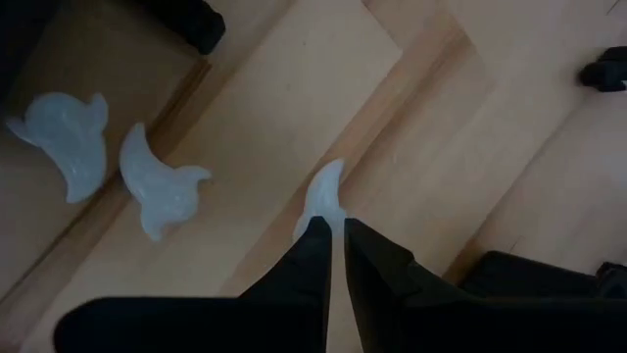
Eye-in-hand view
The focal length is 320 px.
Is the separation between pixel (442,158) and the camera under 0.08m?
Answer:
no
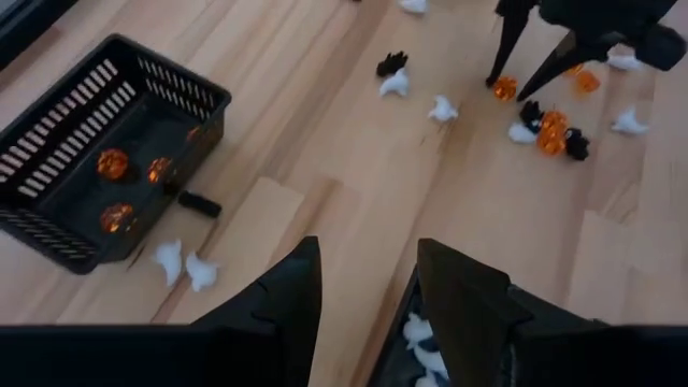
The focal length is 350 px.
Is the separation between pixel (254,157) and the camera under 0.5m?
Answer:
yes
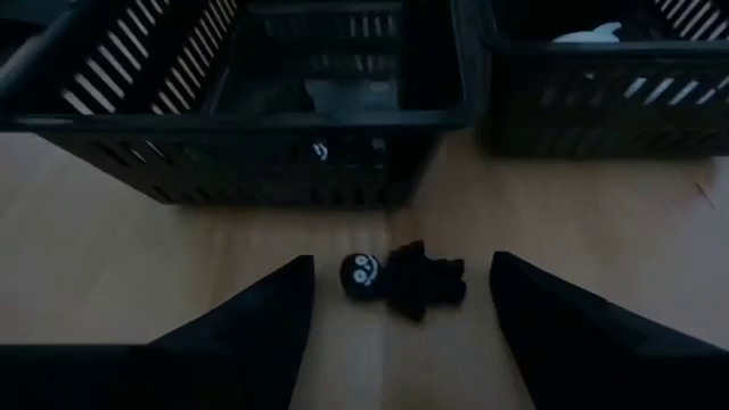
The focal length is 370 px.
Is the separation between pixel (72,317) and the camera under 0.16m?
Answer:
yes
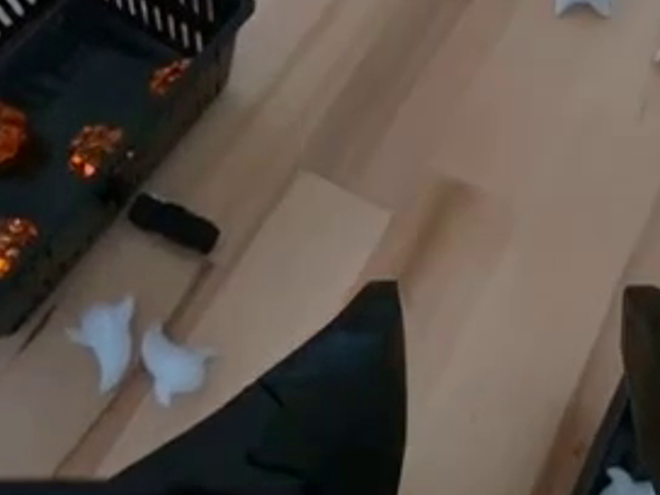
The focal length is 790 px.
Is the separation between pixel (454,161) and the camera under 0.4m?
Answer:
yes
